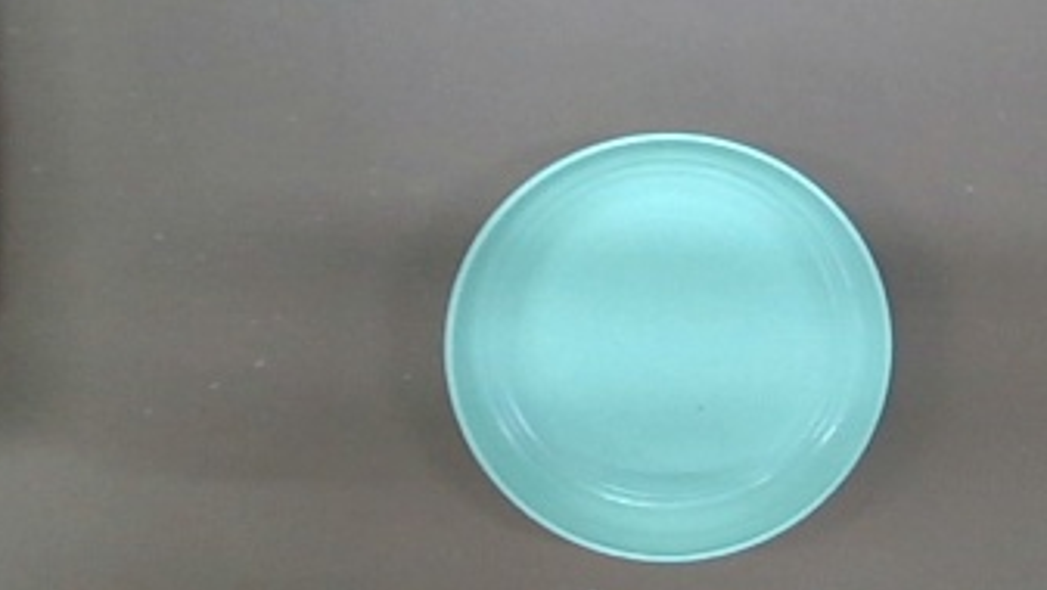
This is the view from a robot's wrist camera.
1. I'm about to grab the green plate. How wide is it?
19.9 centimeters
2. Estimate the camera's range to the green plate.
55.5 centimeters
